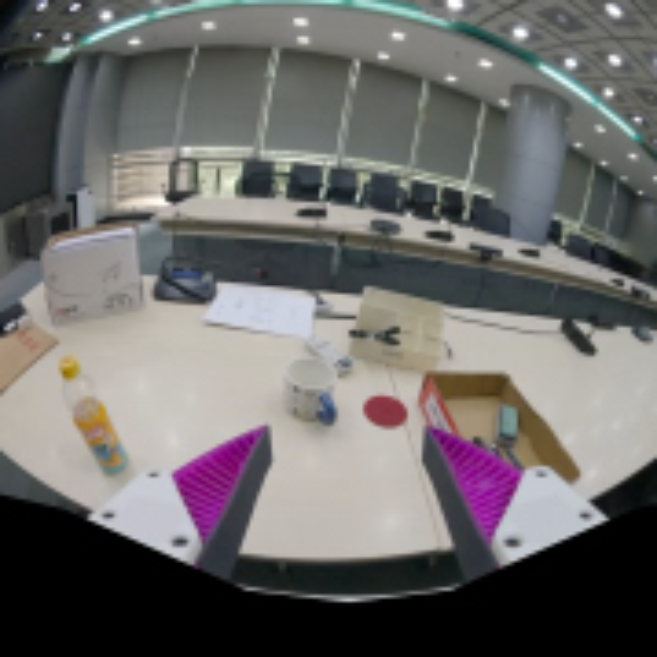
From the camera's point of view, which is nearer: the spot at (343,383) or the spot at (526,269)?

the spot at (343,383)

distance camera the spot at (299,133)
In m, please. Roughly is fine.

4.6 m

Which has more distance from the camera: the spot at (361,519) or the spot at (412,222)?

the spot at (412,222)

